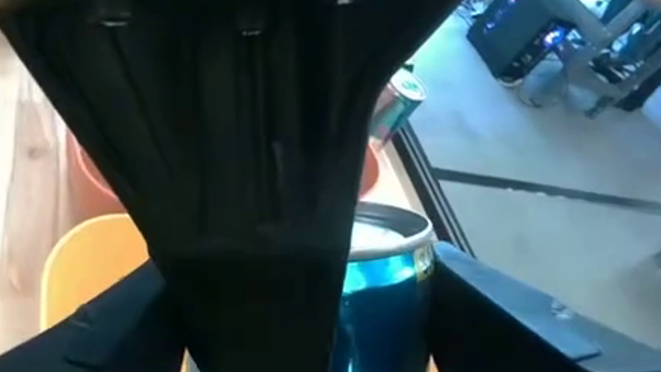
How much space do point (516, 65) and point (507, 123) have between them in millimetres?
509

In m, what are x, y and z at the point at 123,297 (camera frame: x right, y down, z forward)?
(-0.033, 0.018, 0.075)

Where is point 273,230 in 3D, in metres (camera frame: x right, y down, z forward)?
(-0.008, 0.006, 0.067)

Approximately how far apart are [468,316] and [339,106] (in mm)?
46

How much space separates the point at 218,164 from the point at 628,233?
3.200 meters

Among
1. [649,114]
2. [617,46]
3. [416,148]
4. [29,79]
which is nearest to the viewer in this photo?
[29,79]

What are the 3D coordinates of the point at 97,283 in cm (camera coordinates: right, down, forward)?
(-16.5, 6.9, 33.1)

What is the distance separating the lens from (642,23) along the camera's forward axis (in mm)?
3286

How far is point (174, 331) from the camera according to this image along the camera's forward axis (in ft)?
0.277

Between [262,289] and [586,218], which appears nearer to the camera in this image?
[262,289]

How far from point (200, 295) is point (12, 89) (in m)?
0.503

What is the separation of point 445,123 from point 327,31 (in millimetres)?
2635

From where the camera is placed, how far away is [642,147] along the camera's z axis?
12.050ft

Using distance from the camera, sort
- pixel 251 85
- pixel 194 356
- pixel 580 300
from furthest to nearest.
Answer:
pixel 580 300 → pixel 194 356 → pixel 251 85

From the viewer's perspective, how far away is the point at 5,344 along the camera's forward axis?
32.7 centimetres

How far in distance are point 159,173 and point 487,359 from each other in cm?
5.8

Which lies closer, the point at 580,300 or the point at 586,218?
the point at 580,300

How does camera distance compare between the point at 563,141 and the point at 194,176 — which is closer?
the point at 194,176

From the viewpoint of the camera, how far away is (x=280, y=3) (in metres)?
0.054

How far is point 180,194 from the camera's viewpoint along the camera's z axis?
6.4 cm

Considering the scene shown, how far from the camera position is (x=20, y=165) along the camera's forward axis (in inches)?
16.31

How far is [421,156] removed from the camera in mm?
720

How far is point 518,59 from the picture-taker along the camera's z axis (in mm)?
3194
